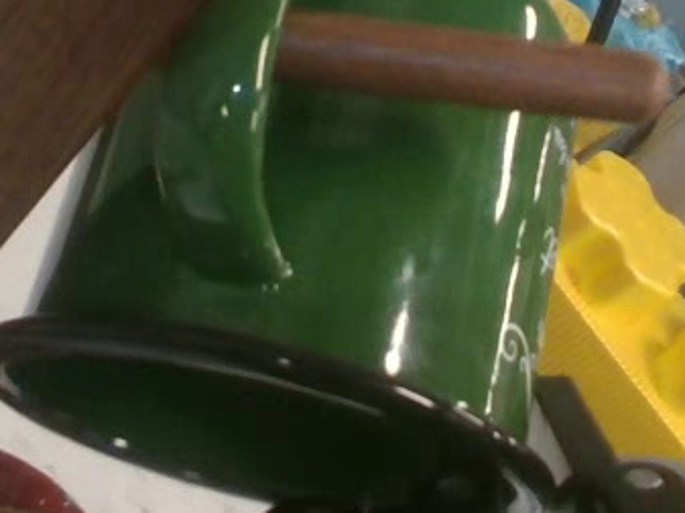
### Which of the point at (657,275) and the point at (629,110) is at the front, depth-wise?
The point at (629,110)

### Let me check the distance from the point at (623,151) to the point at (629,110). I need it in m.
Roughly 0.941 m

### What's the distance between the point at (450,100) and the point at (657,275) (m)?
Roughly 0.830 m

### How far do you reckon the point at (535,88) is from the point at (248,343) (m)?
Roughly 0.045 m

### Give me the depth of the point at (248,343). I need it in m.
Roughly 0.143 m

